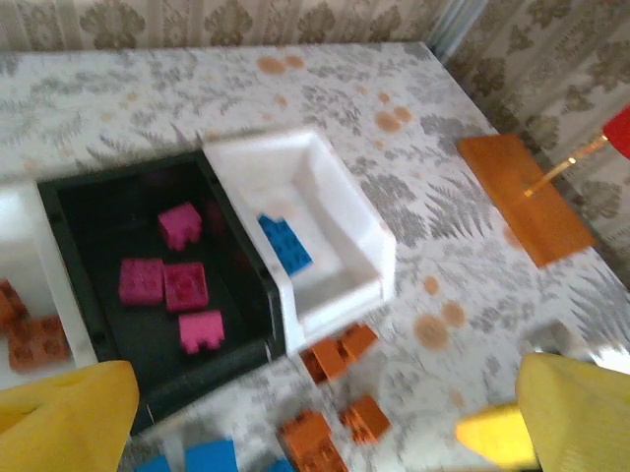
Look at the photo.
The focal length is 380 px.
Is the end effector positioned to the right of the white container at pixel column 283, row 174? Return JSON. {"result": true}
Compared with the blue lego at pixel column 293, row 258, is the magenta brick at pixel column 184, row 279 further right or left in the photo? Return JSON. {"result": "left"}
Would the black container at pixel column 101, row 213 need to travel left to come in line with the gripper, which stays still? Return JSON. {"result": false}
To reach the magenta brick at pixel column 184, row 279, which vertical direction in the picture must the white container at pixel column 283, row 174 travel? Return JSON. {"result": "down"}
